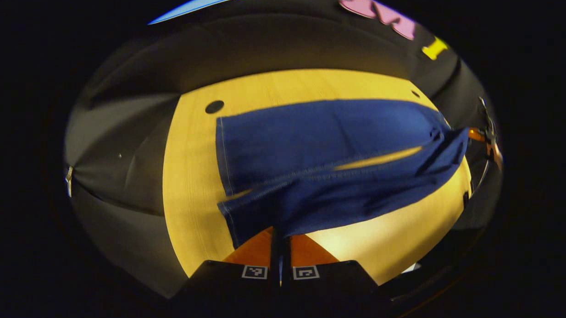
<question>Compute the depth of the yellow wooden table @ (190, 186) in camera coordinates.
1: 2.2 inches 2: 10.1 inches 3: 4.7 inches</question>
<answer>2</answer>
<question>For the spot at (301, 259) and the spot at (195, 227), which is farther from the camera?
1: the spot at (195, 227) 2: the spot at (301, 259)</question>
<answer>1</answer>
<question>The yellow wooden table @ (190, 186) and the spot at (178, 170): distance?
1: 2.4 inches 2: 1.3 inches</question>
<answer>1</answer>
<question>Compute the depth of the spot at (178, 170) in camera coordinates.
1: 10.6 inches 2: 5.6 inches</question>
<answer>1</answer>
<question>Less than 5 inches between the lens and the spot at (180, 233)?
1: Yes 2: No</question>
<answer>2</answer>
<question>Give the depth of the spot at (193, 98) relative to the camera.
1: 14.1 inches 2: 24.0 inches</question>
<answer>1</answer>
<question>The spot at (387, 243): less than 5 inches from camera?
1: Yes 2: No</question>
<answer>2</answer>
